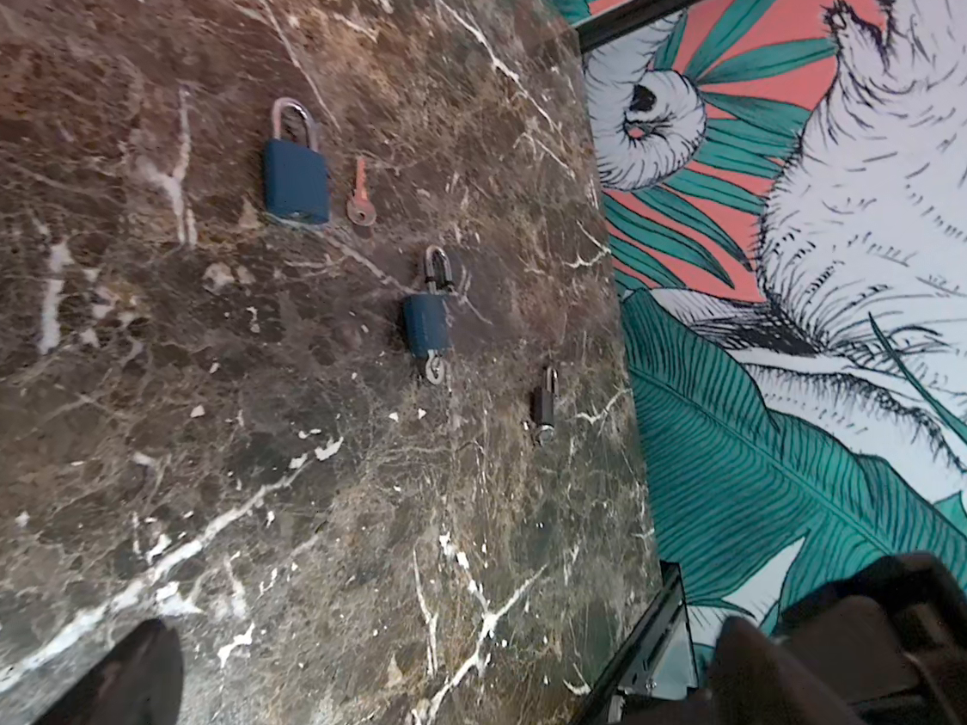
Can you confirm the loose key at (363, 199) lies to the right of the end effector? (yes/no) no
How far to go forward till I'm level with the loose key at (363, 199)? About 29.2 cm.
